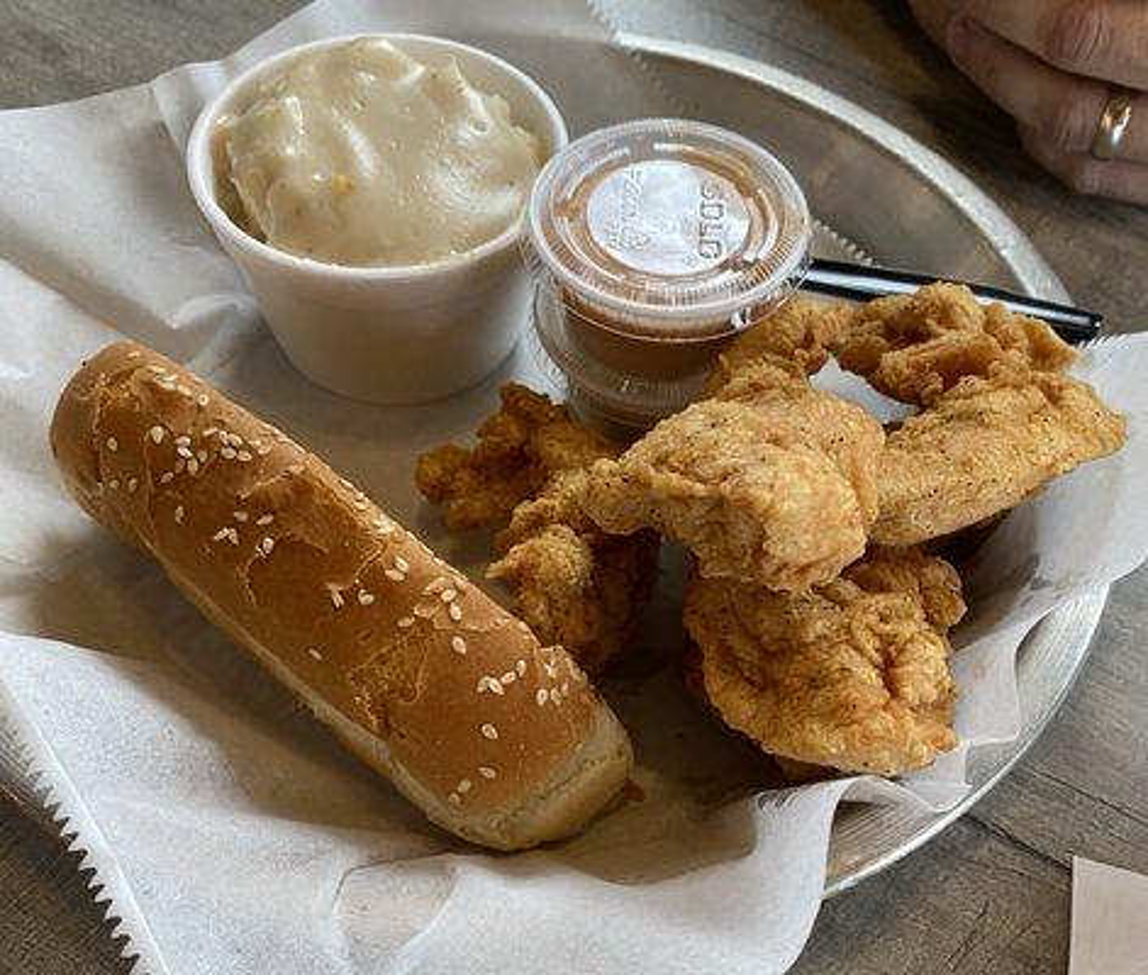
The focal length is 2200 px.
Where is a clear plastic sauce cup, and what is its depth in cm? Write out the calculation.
Location: (656, 259)
Edges: (571, 396), (737, 135)
Size in pixels = √((737 - 571)² + (396 - 135)²) = 309 px
True size ≈ 7.5 cm
Depth = focal length · true size / size in pixels = 2200 · 7.5 / 309 = 53.4 cm
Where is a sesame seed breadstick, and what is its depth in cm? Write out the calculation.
Location: (340, 603)
Edges: (71, 383), (593, 812)
Size in pixels = √((593 - 71)² + (812 - 383)²) = 676 px
True size ≈ 14.5 cm
Depth = focal length · true size / size in pixels = 2200 · 14.5 / 676 = 47.2 cm
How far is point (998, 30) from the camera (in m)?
0.647
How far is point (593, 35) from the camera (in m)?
0.601
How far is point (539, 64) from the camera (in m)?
0.609
